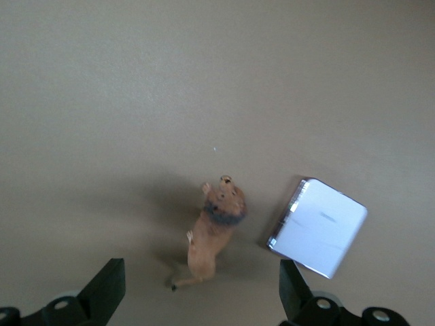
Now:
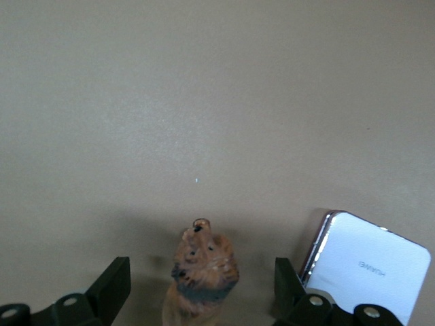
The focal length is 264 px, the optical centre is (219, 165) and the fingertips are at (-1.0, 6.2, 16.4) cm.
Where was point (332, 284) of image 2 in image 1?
[300, 225]
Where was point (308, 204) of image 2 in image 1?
[291, 172]
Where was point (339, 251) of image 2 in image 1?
[308, 205]
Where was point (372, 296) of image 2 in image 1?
[326, 234]
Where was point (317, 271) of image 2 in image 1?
[292, 216]
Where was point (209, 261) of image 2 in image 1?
[233, 200]
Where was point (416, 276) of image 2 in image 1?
[355, 223]
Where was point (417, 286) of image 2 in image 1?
[354, 229]
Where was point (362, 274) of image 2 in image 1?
[321, 220]
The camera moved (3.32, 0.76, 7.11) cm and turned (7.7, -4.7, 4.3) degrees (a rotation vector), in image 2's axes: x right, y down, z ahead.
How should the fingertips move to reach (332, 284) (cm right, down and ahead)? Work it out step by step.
In image 1: (300, 225)
Lens distortion: small, but the shift is too small to rely on once the turn is undone
Estimated depth ≈ 18.1 cm
Right of the camera = (x - centre x) · depth / focal length = (332 - 219) · 18.1 / 264 = 7.7 cm
Down from the camera = (y - centre y) · depth / focal length = (284 - 165) · 18.1 / 264 = 8.2 cm
Offset = (right, down, depth) - fingertips = (7.7, 8.2, 18.1) - (-1.0, 6.2, 16.4) = (8.7, 2.0, 1.7) cm
Would closing now pinch that exact spot? no
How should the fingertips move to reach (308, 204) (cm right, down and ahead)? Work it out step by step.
In image 1: (291, 172)
Lens distortion: small, but the shift is too small to rely on once the turn is undone
Estimated depth ≈ 19.3 cm
Right of the camera = (x - centre x) · depth / focal length = (308 - 219) · 19.3 / 264 = 6.5 cm
Down from the camera = (y - centre y) · depth / focal length = (204 - 165) · 19.3 / 264 = 2.9 cm
Offset = (right, down, depth) - fingertips = (6.5, 2.9, 19.3) - (-1.0, 6.2, 16.4) = (7.5, -3.3, 2.9) cm
Would closing now pinch that exact spot? no
